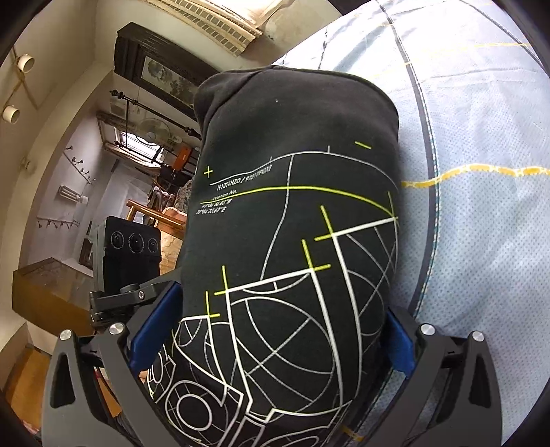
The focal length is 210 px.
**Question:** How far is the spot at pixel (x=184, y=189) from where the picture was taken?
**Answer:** 245.5 centimeters.

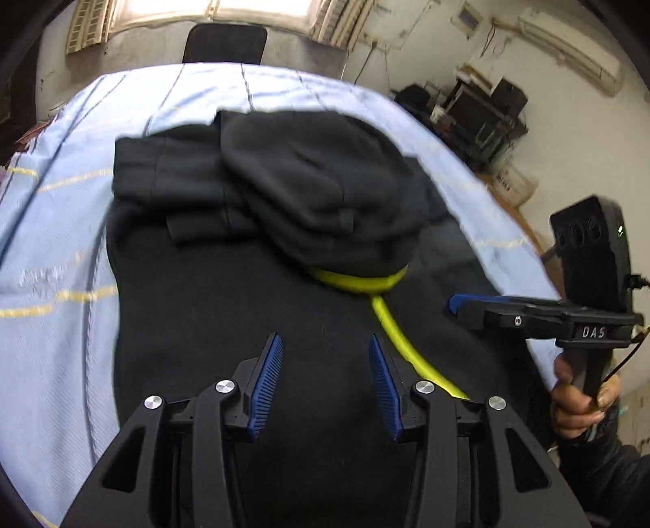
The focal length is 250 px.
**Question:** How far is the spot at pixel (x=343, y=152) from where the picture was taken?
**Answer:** 22.9 centimeters.

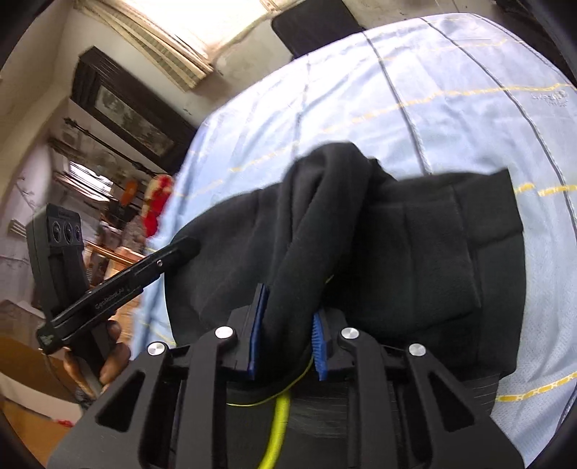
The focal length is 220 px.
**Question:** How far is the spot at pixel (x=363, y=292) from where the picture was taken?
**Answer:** 13.4 centimeters.

